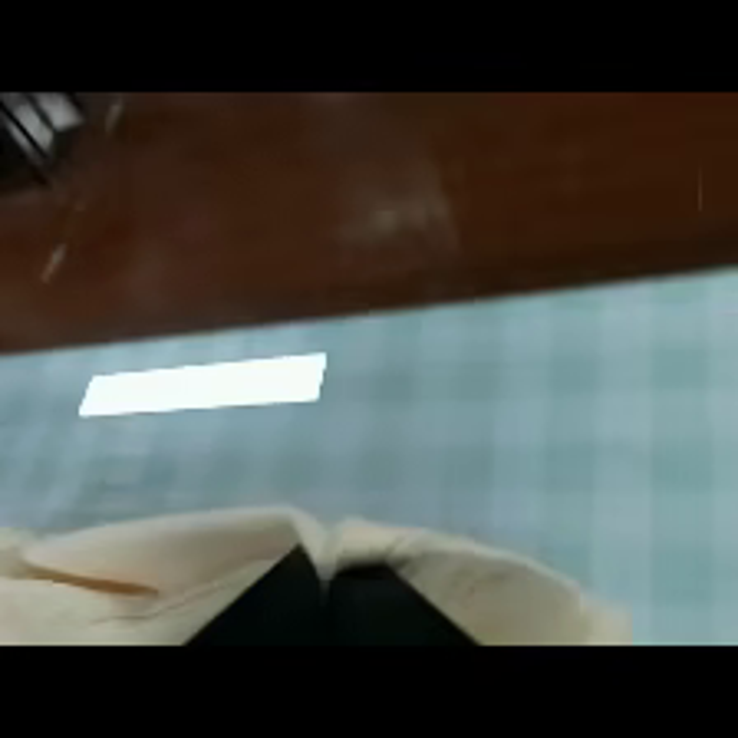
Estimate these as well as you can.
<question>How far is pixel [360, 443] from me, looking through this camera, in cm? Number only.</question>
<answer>63.7</answer>
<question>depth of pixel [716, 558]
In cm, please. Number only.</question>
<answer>49.1</answer>
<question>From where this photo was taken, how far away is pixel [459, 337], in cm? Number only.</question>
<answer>64.4</answer>
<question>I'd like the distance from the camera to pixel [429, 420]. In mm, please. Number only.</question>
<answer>620</answer>
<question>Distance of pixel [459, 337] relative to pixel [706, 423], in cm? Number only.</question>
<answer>20.3</answer>
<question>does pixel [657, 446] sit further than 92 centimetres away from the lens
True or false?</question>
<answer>false</answer>
